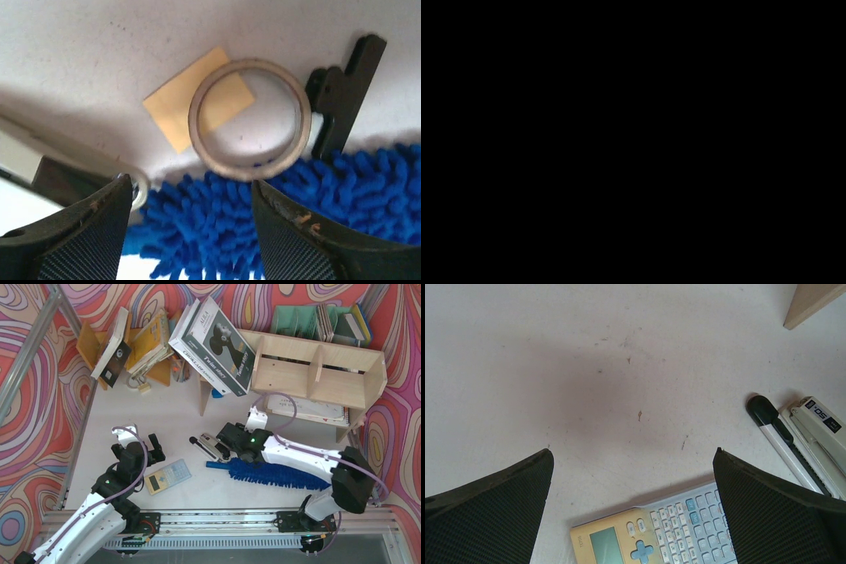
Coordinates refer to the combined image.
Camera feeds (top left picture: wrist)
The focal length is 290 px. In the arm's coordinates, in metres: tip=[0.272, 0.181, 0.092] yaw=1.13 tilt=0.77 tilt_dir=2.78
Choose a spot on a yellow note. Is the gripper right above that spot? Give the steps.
Yellow note: at (182, 113)
Going straight down, the gripper lands at: (201, 161)
Gap right in the image ≈ -0.016 m
Gap up in the image ≈ 0.039 m
Image right, in the arm's axes = (cos(yaw), sin(yaw)) = (cos(1.13), sin(1.13)) = (0.427, 0.904)
Image up, in the arm's axes = (-sin(yaw), cos(yaw)) = (-0.904, 0.427)
Move = gap right × image right + gap up × image up = -0.016 × (0.427, 0.904) + 0.039 × (-0.904, 0.427) = (-0.042, 0.002) m
Goal = tip + move = (0.272, 0.181) + (-0.042, 0.002) = (0.230, 0.183) m
Distance to move = √((-0.042)² + 0.002²) = 0.042 m
Lined up (within 0.02 m)? 0.042 ≥ 0.02, so no
